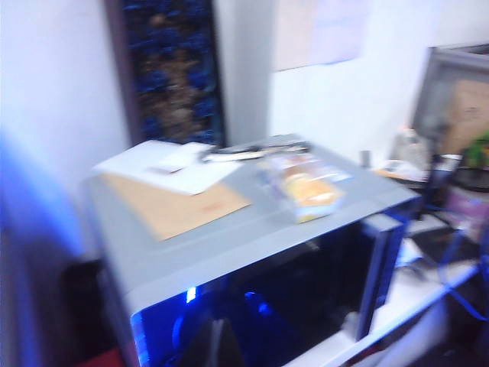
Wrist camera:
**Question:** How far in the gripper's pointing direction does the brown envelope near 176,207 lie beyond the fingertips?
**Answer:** 35 centimeters

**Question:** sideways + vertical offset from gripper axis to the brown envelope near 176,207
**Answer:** 10 centimeters left, 19 centimeters down

